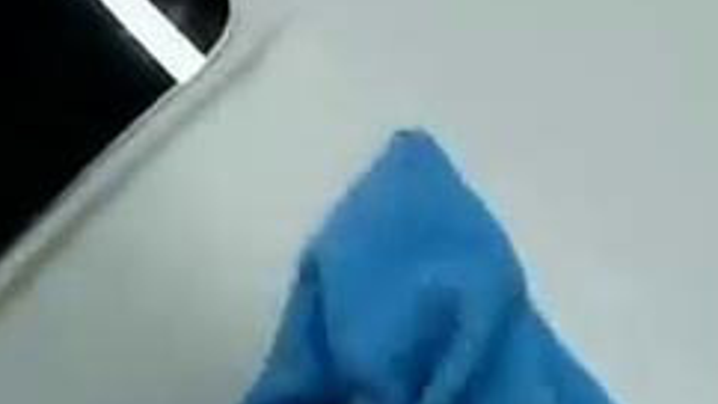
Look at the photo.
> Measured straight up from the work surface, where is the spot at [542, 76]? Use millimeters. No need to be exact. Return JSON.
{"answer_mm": 0}
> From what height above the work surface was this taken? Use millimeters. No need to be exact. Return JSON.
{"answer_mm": 139}
